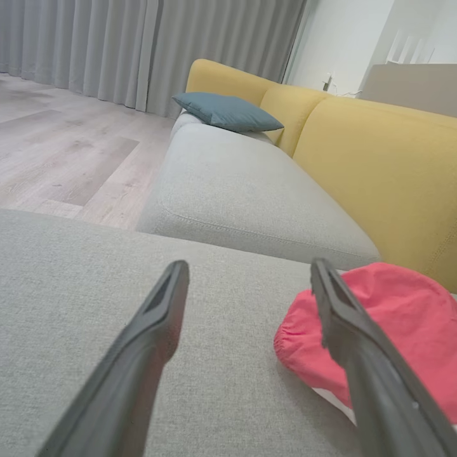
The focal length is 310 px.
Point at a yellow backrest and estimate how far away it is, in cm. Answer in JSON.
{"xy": [454, 189], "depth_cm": 64.2}
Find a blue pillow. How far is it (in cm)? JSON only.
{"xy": [229, 113], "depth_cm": 161.2}
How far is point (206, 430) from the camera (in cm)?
20.8
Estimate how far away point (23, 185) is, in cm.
119.6
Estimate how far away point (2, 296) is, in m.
0.259
